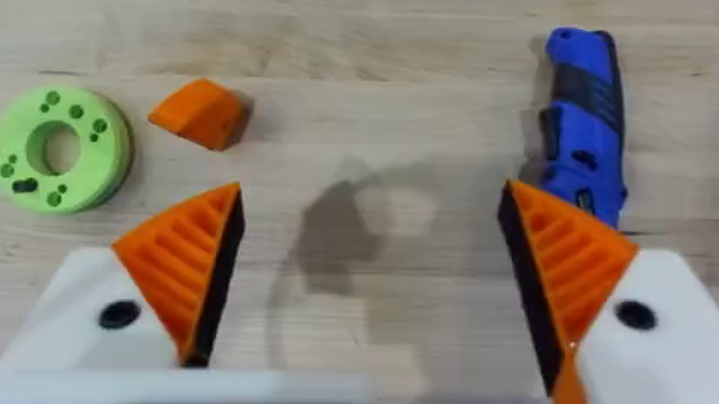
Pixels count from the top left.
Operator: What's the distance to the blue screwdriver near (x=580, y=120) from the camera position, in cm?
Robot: Close to 34.3cm.
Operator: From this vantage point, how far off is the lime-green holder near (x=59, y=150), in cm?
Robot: 38.4cm from the camera.
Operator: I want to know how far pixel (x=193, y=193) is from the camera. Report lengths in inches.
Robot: Close to 15.0in.
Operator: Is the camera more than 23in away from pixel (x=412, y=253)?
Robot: no
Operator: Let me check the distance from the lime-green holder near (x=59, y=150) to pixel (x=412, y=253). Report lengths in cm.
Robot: roughly 25.9cm
